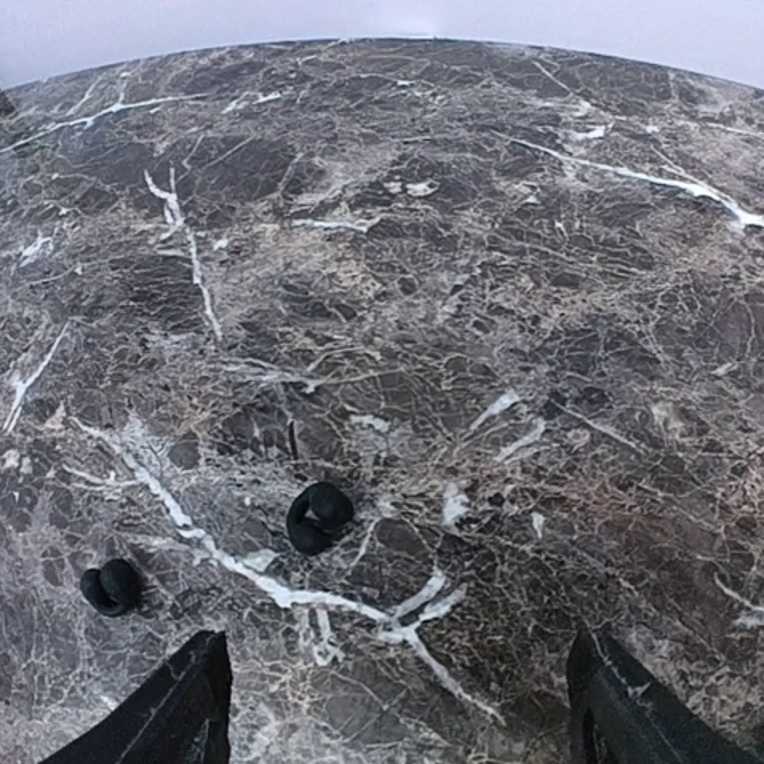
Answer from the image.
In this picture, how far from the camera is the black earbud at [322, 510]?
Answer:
It's roughly 18.7 cm from the lens.
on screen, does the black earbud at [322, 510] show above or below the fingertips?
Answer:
The black earbud at [322, 510] appears above the fingertips in the image.
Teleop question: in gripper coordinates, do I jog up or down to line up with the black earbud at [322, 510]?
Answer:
Go down.
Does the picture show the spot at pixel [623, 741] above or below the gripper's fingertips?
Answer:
In the picture, the spot at pixel [623, 741] is below the gripper's fingertips.
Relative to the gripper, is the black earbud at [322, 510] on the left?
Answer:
Yes.
